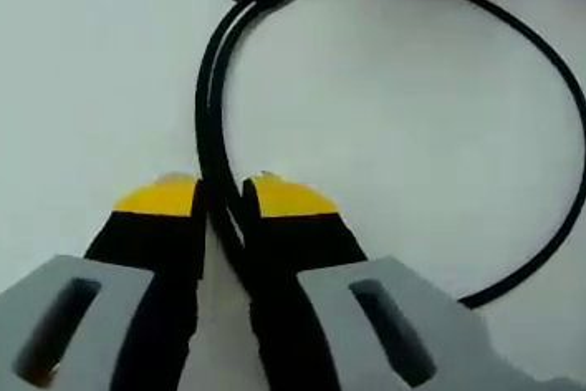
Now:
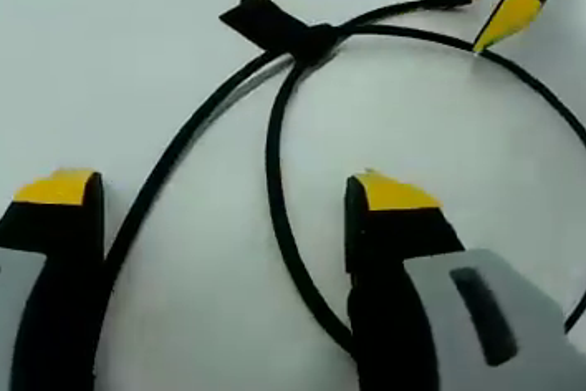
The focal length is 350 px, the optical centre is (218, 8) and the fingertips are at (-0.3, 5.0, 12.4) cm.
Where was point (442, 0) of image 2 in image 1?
out of view
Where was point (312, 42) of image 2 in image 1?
out of view
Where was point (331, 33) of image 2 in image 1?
out of view
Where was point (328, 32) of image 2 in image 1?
out of view
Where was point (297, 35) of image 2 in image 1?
out of view
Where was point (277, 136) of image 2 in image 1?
[220, 82]
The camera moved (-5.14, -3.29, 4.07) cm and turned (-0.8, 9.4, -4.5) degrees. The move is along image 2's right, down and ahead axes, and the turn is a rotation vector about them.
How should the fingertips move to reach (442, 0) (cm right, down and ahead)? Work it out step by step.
In image 1: out of view, so can't triangulate
Depth by eye ~ 21.8 cm
Right of the camera ~ 16.4 cm
Down from the camera ~ -0.6 cm
From the fingertips = (right, down, depth) - fingertips = (16.4, -0.6, 21.8) - (-0.3, 5.0, 12.4) = (16.7, -5.6, 9.4) cm
Is that point where the fingertips would close? no
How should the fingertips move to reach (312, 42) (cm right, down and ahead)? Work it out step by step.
In image 1: out of view, so can't triangulate
Depth by eye ~ 18.6 cm
Right of the camera = (x - centre x) * depth / focal length = (312 - 218) * 18.6 / 350 = 5.0 cm
Down from the camera = (y - centre y) * depth / focal length = (42 - 8) * 18.6 / 350 = 1.8 cm
From the fingertips = (right, down, depth) - fingertips = (5.0, 1.8, 18.6) - (-0.3, 5.0, 12.4) = (5.3, -3.2, 6.2) cm
Is that point where the fingertips would close? no
